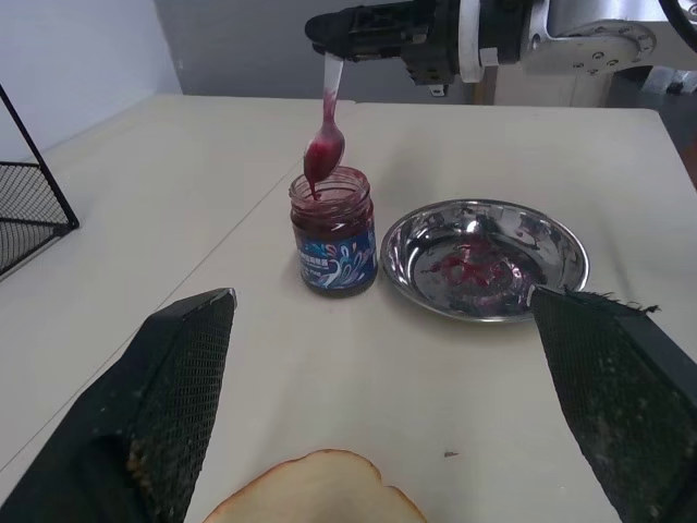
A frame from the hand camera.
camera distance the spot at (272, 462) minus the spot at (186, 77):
-656 mm.
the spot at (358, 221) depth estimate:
286 mm.
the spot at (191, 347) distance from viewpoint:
75 mm.
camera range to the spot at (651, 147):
463 mm.
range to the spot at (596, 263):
321 mm.
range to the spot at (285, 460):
222 mm.
